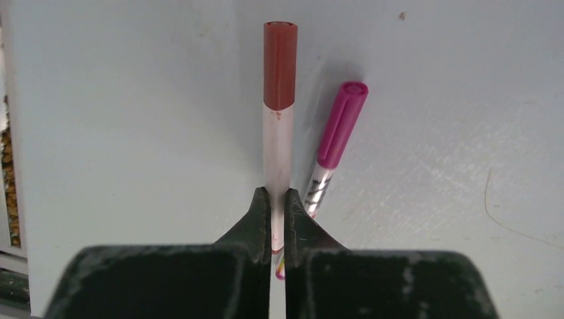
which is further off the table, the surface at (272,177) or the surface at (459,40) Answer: The surface at (272,177) is higher.
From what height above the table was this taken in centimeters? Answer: The camera is at 12.3 cm.
